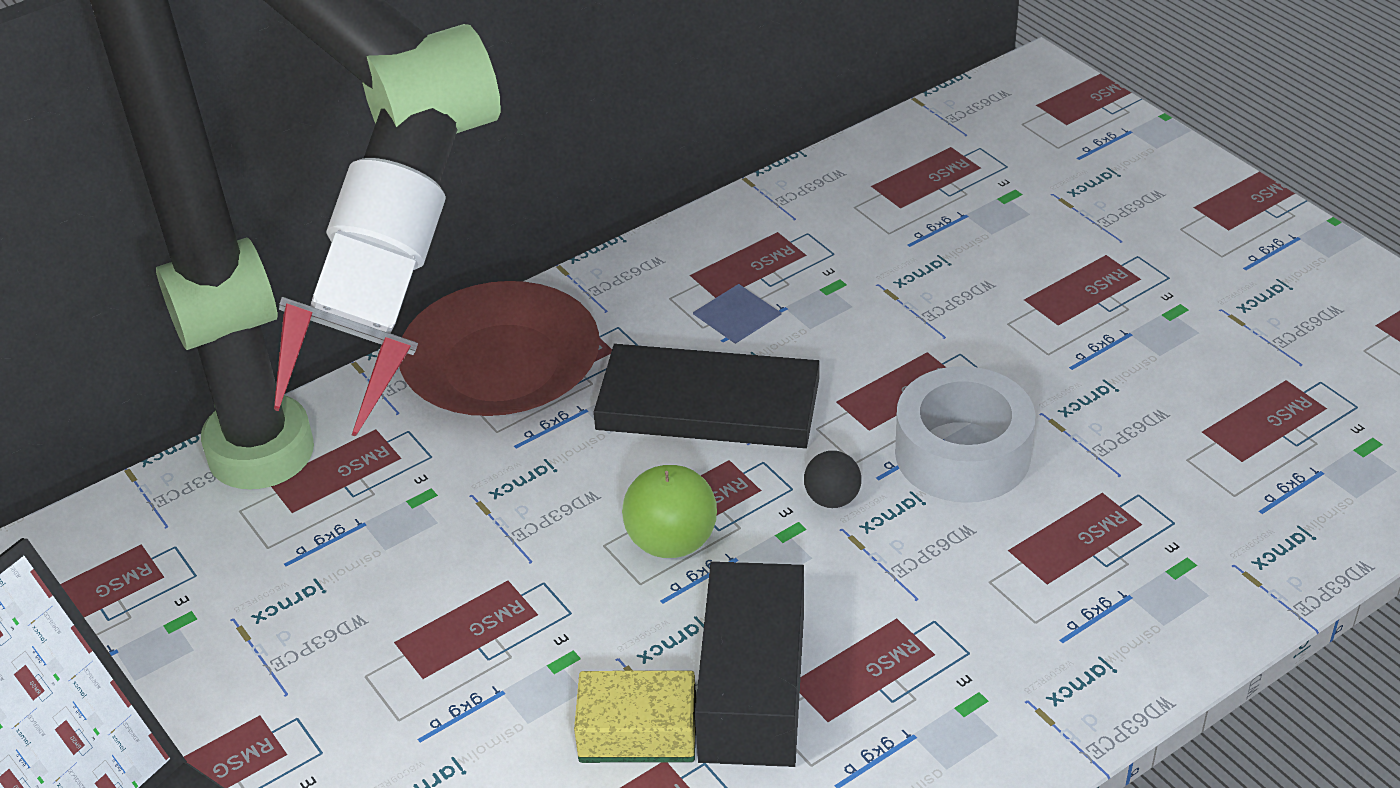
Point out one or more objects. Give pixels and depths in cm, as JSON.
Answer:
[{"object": "tile", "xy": [737, 313], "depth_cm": 176.4}, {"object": "sponge", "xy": [636, 716], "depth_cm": 138.8}]

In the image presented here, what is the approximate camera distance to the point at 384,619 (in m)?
1.52

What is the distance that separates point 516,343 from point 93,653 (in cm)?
51.6

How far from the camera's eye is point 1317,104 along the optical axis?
334.0 centimetres

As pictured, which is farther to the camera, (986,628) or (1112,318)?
(1112,318)

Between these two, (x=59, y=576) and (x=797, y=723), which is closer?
(x=797, y=723)

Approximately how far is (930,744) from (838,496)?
0.772ft

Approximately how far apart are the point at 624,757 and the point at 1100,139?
879 millimetres

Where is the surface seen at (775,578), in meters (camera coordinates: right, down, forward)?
(0.057, 0.139, 1.451)

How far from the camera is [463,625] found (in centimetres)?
150.9

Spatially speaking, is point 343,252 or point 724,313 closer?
point 343,252

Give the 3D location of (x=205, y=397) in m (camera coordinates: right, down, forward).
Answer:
(-0.444, 0.003, 1.727)

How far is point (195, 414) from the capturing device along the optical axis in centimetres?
173.1

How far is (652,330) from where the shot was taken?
1.76m

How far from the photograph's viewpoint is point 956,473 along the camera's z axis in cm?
156.2

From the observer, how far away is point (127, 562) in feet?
5.16

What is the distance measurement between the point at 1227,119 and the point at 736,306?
182.2 cm

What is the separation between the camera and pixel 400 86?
1282 millimetres
